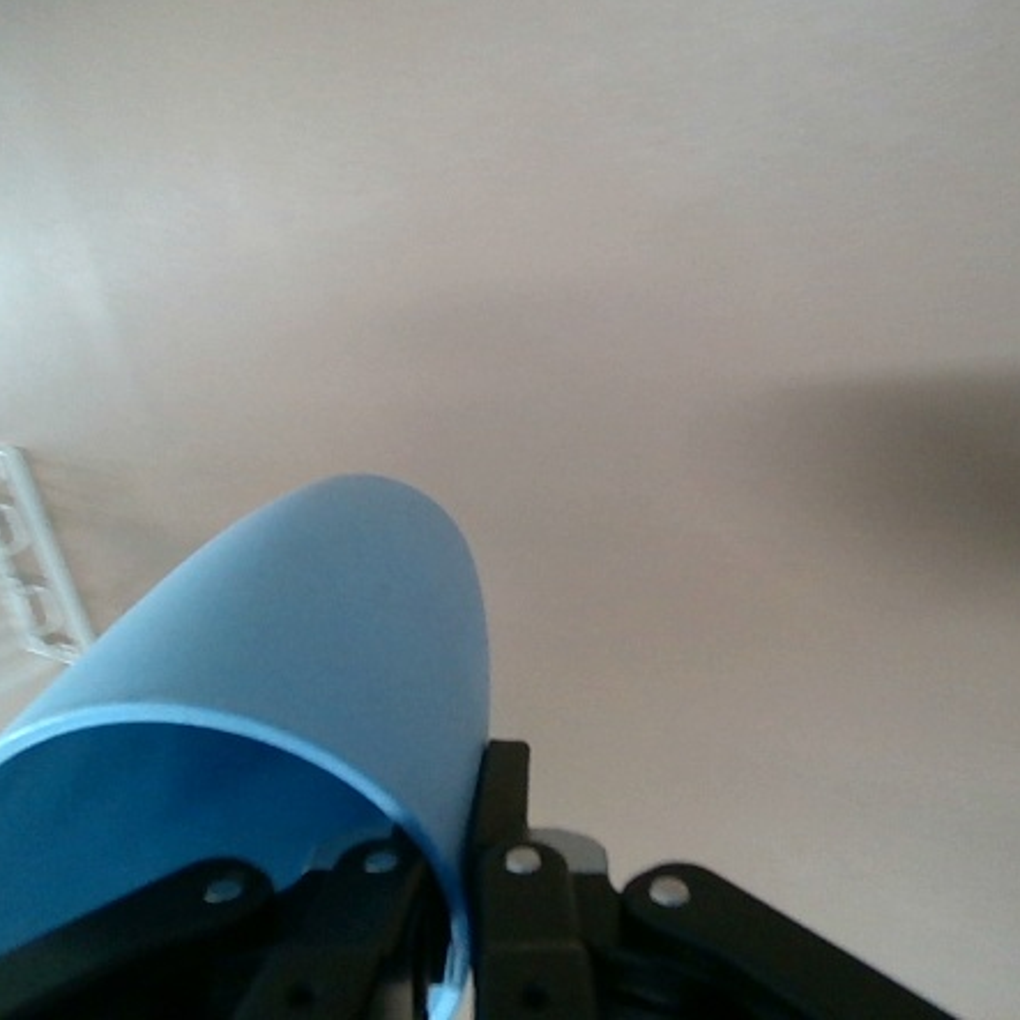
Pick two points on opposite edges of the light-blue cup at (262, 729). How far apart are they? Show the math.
Physical size ≈ 6.3 cm
Endpoints: (33, 705), (480, 753)
Size in the image = √((480 − 33)² + (753 − 705)²) = 450 px
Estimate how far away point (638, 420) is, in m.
0.395
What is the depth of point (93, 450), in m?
0.731
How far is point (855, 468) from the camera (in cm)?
34.3
